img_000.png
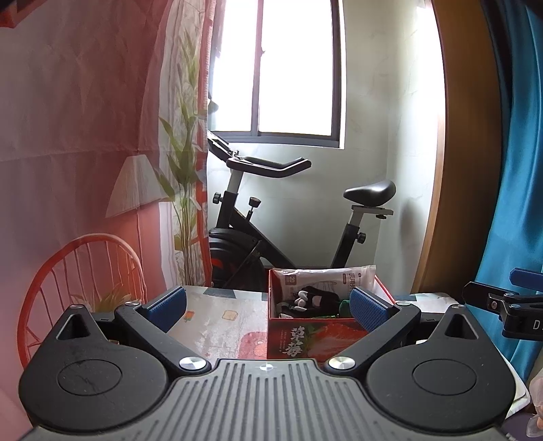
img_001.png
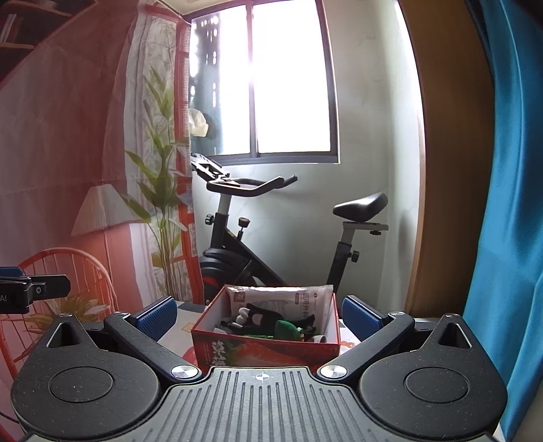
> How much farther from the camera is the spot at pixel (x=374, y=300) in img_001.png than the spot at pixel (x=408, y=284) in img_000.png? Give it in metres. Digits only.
0.396
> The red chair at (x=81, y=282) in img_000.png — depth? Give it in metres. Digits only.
0.350
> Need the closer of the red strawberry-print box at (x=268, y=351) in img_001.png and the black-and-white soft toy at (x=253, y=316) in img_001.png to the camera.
red strawberry-print box
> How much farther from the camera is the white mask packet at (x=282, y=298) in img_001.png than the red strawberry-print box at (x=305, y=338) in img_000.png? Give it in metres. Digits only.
0.151
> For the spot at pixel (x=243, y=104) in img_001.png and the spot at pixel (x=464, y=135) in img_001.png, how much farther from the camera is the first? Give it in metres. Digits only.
0.945
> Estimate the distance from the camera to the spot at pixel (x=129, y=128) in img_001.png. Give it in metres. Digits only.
0.673
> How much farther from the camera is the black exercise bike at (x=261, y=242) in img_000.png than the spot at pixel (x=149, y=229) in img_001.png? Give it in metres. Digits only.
0.365
